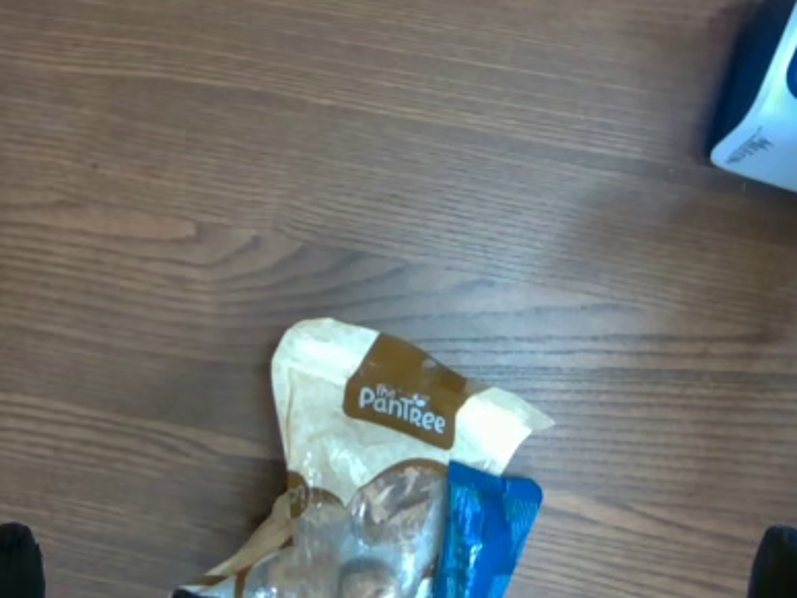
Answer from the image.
Measured from the camera, the blue packet @ (495, 502) is 38 cm away.
Horizontally, the blue packet @ (495, 502) is offset from the gripper to the right.
